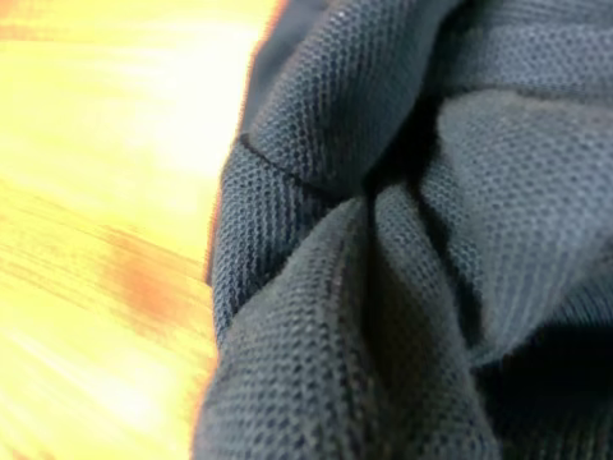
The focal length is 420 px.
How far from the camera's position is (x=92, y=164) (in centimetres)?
37.2

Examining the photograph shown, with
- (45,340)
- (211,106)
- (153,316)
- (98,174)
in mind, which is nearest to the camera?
(211,106)

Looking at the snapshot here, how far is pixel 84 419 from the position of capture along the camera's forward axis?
1.241 feet

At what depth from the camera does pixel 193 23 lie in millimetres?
322

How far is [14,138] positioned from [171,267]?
0.762 ft

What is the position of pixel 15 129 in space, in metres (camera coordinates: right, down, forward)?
(-0.281, -0.098, 0.420)

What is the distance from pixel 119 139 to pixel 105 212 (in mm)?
63

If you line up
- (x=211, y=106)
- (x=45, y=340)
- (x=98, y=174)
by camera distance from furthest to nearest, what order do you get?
(x=45, y=340)
(x=98, y=174)
(x=211, y=106)

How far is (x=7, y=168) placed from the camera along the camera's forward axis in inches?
16.76

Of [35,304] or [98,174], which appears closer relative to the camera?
[98,174]

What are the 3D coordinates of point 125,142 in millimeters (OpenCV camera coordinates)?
(-149, -73, 354)

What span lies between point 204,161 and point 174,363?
159 mm

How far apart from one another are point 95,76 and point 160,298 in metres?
0.202

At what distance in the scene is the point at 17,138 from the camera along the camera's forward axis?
420 millimetres

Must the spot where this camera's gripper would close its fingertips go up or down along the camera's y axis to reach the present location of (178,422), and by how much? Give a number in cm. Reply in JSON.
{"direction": "down", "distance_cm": 11.6}

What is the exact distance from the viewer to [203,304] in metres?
0.318

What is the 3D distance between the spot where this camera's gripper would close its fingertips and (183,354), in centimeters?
26.1

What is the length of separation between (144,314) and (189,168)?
0.411ft

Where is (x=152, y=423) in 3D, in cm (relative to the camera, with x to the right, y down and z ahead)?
(-12.4, 15.7, 34.3)

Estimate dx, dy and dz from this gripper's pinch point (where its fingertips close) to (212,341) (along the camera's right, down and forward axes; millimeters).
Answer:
(-76, 49, 220)

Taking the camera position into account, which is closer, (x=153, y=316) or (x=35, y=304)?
(x=153, y=316)

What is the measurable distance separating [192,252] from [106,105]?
0.155 meters

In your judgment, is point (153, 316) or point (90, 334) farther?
point (90, 334)

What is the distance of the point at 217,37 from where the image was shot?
1.022 feet

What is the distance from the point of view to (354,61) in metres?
0.108

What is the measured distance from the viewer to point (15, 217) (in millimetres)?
420
